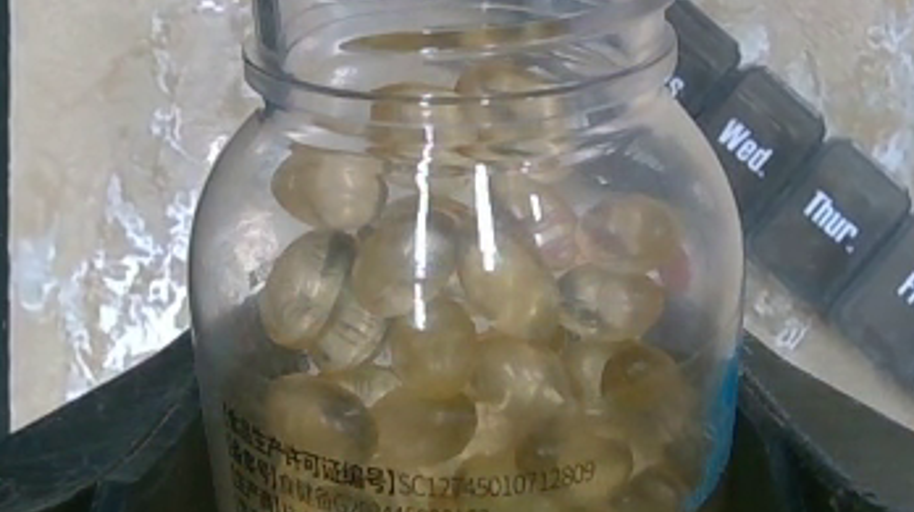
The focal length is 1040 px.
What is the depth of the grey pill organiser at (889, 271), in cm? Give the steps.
True span ≈ 3.8 cm
Edge pixels: (788, 287), (885, 173)
Span in pixels = √((885 - 788)² + (287 - 173)²) = 150 px
Distance from the camera = focal length × true span / span in pixels = 1040 × 3.8 / 150 = 26.3 cm
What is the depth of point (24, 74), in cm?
28.4
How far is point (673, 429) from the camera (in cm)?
8.4
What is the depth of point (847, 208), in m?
0.260
